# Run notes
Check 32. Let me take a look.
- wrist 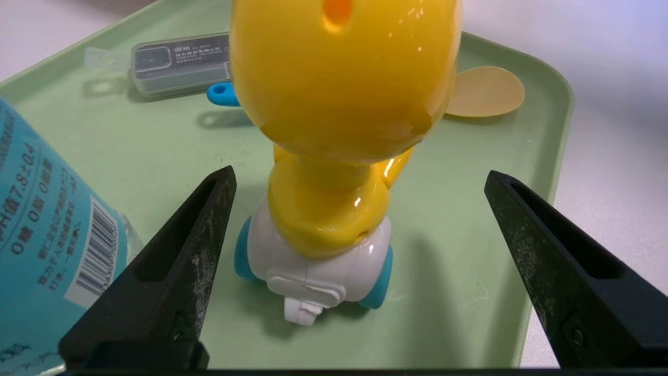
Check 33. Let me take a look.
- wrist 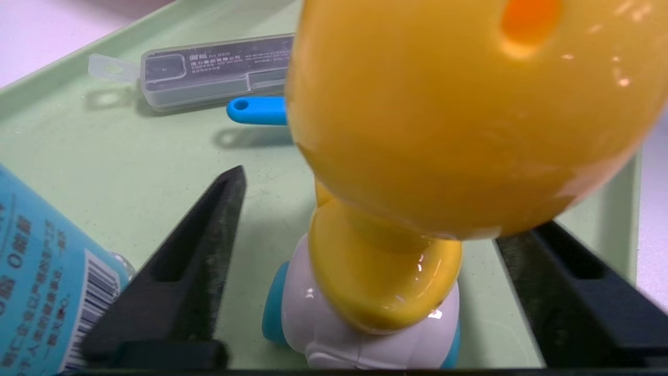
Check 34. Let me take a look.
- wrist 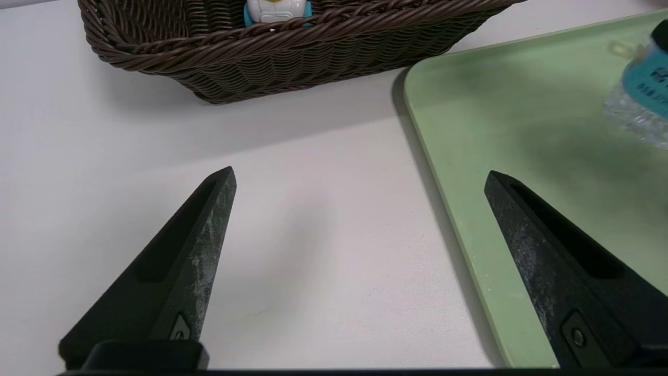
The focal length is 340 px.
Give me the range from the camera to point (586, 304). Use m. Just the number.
0.072
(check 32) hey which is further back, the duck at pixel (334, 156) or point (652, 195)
point (652, 195)
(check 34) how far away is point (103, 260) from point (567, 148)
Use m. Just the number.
0.375
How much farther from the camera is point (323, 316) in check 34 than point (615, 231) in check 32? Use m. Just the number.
0.071
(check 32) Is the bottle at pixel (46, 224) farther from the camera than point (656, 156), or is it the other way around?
point (656, 156)
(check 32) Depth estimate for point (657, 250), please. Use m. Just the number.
0.158
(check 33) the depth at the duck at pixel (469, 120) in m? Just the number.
0.041
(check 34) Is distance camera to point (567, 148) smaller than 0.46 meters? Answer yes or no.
Yes.
